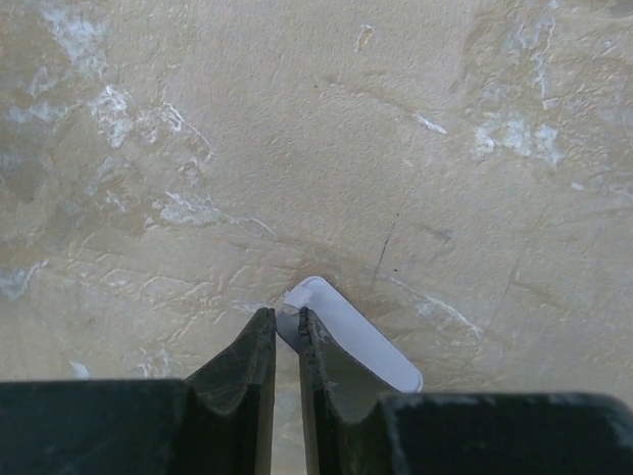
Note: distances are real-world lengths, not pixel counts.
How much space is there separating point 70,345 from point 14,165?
0.075m

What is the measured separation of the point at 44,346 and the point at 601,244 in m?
0.217

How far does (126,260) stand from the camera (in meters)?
0.169

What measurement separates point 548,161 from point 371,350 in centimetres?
8.9

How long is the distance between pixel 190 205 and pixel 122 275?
0.040 m

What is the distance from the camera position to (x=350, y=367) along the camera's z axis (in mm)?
92

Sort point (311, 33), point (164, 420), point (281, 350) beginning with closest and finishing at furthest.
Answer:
point (164, 420) < point (281, 350) < point (311, 33)

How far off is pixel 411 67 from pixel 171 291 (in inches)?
4.71

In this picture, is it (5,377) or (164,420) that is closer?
(164,420)

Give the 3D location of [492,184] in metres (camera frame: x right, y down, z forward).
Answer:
(0.060, -0.018, 0.155)

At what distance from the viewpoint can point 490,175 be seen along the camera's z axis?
0.507 feet

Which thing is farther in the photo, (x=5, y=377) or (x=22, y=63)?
(x=5, y=377)

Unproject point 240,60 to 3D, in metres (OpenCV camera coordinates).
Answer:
(-0.027, -0.062, 0.154)

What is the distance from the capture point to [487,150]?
0.153m

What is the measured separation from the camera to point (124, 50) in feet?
0.513

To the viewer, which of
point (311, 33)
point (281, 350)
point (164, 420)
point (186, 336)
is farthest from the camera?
point (186, 336)

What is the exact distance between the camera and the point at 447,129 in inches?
6.03

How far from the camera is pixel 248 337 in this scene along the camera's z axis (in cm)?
11.0

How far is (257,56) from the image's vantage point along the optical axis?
0.504 feet

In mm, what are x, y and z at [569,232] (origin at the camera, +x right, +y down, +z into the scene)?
(86, -2, 156)

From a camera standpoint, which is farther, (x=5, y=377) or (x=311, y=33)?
(x=5, y=377)

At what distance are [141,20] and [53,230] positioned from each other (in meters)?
0.086

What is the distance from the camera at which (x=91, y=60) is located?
0.518 ft
